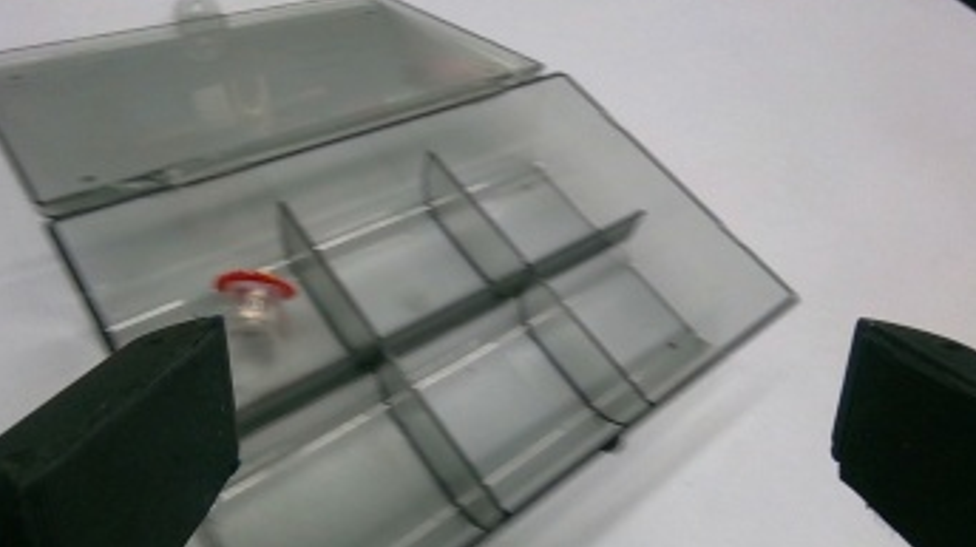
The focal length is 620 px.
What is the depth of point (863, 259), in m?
0.30
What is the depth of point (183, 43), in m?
0.25
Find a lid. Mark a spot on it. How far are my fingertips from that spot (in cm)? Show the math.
Where the fingertips would meet: pixel (532, 338), depth ≈ 11.4 cm
Lid: pixel (134, 111), depth ≈ 21.5 cm
Ahead = object depth - fingertip depth = 21.5 - 11.4 = 10.1 cm
Right of the fingertips ≈ -13.1 cm
Down from the fingertips ≈ -7.3 cm
Total distance = sqrt(ahead^2 + right^2 + down^2) = sqrt(10.1^2 + (-13.1)^2 + (-7.3)^2) = 18.1 cm
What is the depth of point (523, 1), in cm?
35.1
